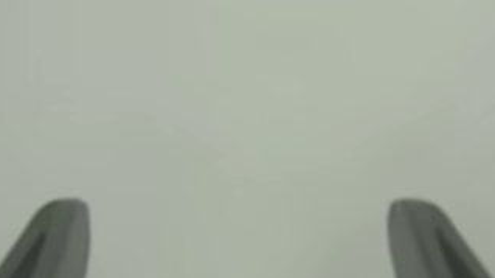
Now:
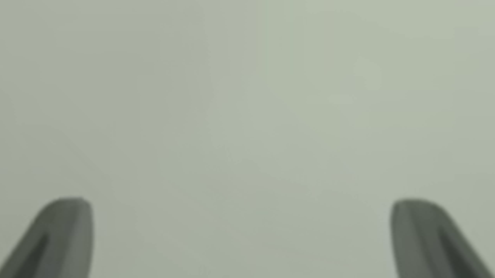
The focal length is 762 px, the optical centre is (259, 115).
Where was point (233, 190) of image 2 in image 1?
out of view
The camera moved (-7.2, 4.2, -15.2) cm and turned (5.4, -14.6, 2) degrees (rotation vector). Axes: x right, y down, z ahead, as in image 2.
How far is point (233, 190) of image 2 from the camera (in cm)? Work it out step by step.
In image 1: out of view, so can't triangulate
Depth ≈ 64.2 cm
